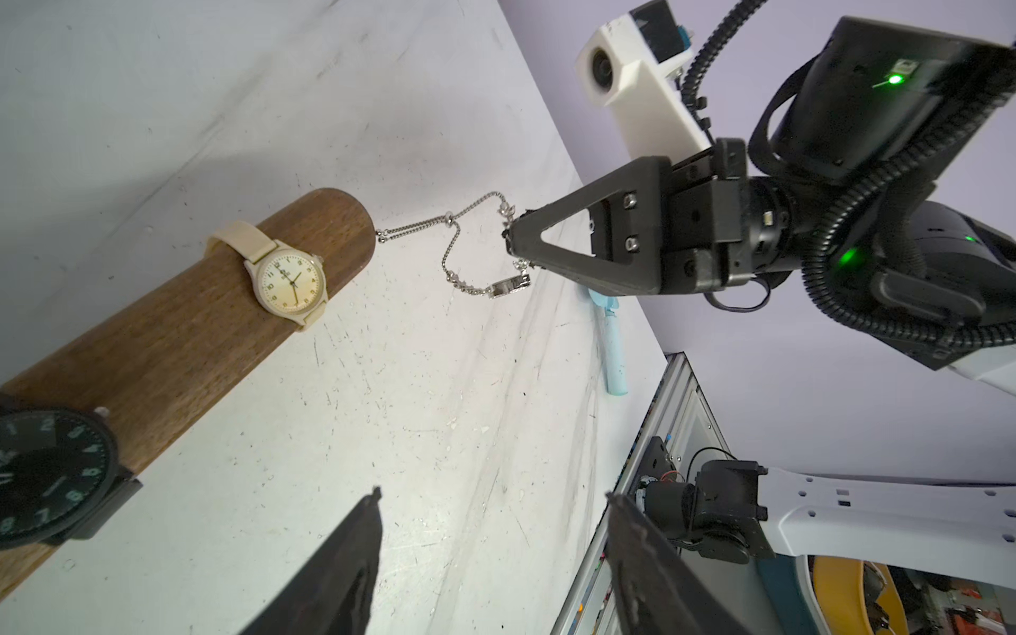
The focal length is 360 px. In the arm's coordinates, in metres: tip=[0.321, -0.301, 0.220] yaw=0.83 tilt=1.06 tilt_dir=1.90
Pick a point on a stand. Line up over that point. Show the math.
Stand: pixel (181, 323)
Going straight down, the gripper lands at: (304, 492)
Gap right in the image ≈ -0.081 m
Gap up in the image ≈ 0.065 m
Image right, in the arm's axes = (cos(yaw), sin(yaw)) = (cos(0.83), sin(0.83)) = (0.675, 0.738)
Image up, in the arm's axes = (-sin(yaw), cos(yaw)) = (-0.738, 0.675)
Move = gap right · image right + gap up · image up = -0.081 · (0.675, 0.738) + 0.065 · (-0.738, 0.675) = (-0.103, -0.016) m
New position = tip + move = (0.321, -0.301) + (-0.103, -0.016) = (0.218, -0.317) m
Length of the move = √((-0.103)² + (-0.016)²) = 0.104 m
Lined up to begin with (within 0.02 m)? 0.104 ≥ 0.02, so no
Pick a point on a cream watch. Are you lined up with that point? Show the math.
Cream watch: pixel (288, 281)
Going straight down, the gripper lands at: (304, 492)
Gap right in the image ≈ -0.048 m
Gap up in the image ≈ 0.093 m
Image right, in the arm's axes = (cos(yaw), sin(yaw)) = (cos(0.83), sin(0.83)) = (0.675, 0.738)
Image up, in the arm's axes = (-sin(yaw), cos(yaw)) = (-0.738, 0.675)
Move = gap right · image right + gap up · image up = -0.048 · (0.675, 0.738) + 0.093 · (-0.738, 0.675) = (-0.101, 0.027) m
New position = tip + move = (0.321, -0.301) + (-0.101, 0.027) = (0.220, -0.274) m
Length of the move = √((-0.101)² + 0.027²) = 0.105 m
Lined up (within 0.02 m)? 0.105 ≥ 0.02, so no
